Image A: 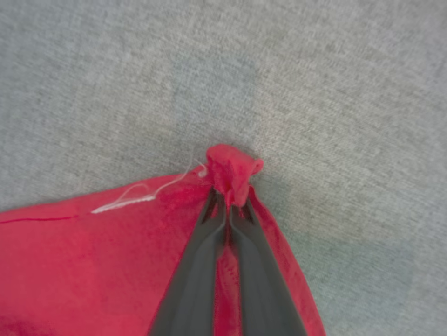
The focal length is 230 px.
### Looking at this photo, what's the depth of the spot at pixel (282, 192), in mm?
95 mm

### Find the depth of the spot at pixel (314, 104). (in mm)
88 mm

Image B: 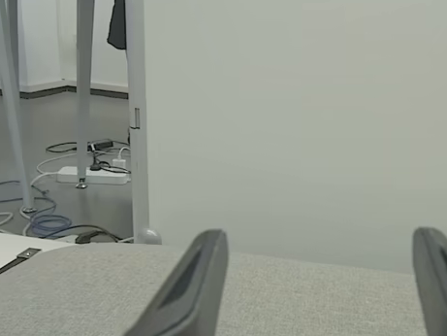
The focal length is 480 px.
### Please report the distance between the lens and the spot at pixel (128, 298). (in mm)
450 mm

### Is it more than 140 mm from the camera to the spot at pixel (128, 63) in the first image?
no

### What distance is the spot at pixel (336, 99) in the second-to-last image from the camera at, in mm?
88 mm

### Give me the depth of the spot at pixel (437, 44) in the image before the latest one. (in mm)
84 mm

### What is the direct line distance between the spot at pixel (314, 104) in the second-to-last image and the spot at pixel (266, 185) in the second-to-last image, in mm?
36 mm

